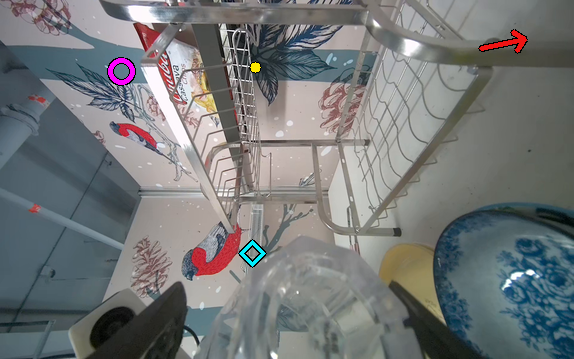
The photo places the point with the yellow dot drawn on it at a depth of 56.3 cm.
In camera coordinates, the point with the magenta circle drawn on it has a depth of 56.7 cm.
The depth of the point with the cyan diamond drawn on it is 85.5 cm.
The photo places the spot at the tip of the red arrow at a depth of 19.0 cm.
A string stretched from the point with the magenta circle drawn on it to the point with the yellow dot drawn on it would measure 37.8 cm.
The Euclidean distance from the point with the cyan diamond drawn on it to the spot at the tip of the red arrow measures 87.0 cm.
